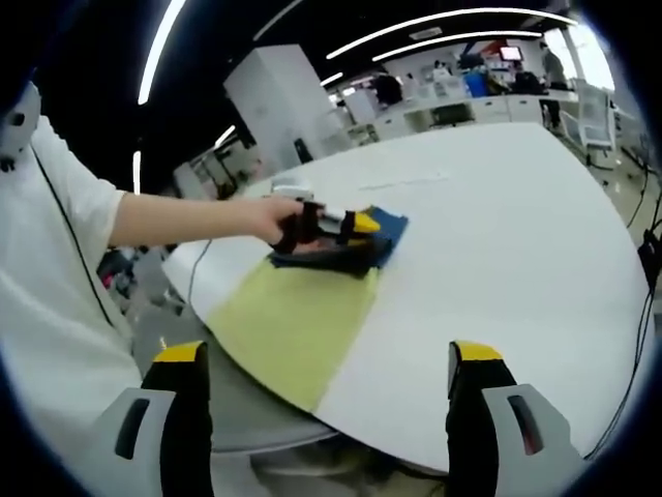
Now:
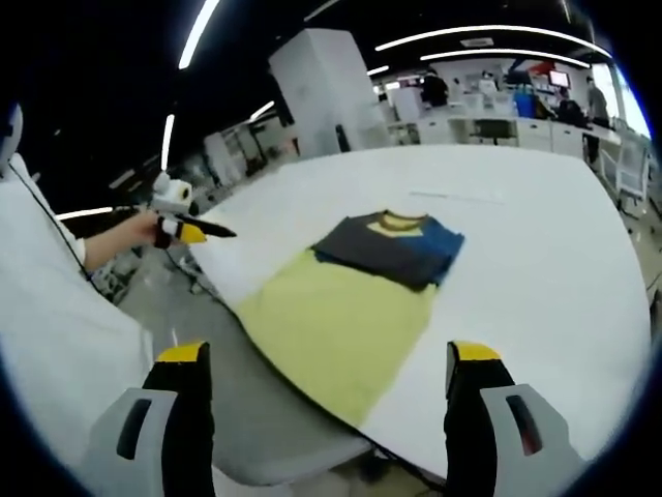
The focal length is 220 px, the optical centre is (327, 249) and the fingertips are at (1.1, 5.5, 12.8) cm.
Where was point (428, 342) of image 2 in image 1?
[379, 326]
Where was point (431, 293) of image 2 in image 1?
[380, 278]
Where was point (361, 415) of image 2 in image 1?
[316, 402]
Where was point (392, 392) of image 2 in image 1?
[344, 378]
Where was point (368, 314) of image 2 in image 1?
[321, 307]
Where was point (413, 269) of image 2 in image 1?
[362, 259]
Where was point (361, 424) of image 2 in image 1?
[316, 410]
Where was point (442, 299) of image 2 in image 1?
[393, 284]
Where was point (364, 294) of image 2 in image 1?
[320, 291]
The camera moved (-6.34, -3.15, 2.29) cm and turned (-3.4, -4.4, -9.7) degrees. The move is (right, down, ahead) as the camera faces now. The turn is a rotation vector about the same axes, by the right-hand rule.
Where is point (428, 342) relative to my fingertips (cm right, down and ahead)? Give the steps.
In image 1: (379, 326)
Lens distortion: too large to triangulate
Estimated depth ≈ 25.8 cm
Right of the camera ≈ 13.8 cm
Down from the camera ≈ 12.7 cm
From the fingertips = (right, down, depth) − fingertips = (13.8, 12.7, 25.8) − (1.1, 5.5, 12.8) = (12.7, 7.2, 13.0) cm
Between the fingers? no
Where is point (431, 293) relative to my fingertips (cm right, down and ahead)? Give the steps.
In image 1: (380, 278)
Lens distortion: too large to triangulate
Estimated depth ≈ 31.1 cm
Right of the camera ≈ 16.3 cm
Down from the camera ≈ 6.9 cm
From the fingertips = (right, down, depth) − fingertips = (16.3, 6.9, 31.1) − (1.1, 5.5, 12.8) = (15.2, 1.4, 18.3) cm
Between the fingers? no
